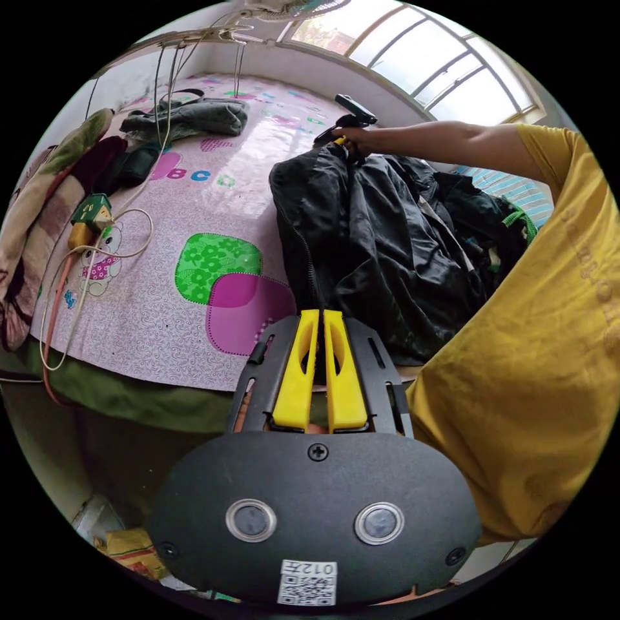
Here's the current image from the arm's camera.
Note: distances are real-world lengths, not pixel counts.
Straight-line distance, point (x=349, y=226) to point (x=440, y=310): 36.1 centimetres.
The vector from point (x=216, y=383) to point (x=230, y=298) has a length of 12.0 centimetres.
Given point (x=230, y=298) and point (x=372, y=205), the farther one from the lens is point (x=372, y=205).
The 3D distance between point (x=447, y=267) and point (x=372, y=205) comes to 31.9 centimetres.
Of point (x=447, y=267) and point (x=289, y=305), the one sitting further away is point (x=447, y=267).
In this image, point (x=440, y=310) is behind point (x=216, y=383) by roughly 23.0 centimetres.
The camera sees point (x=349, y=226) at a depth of 28.9 centimetres.
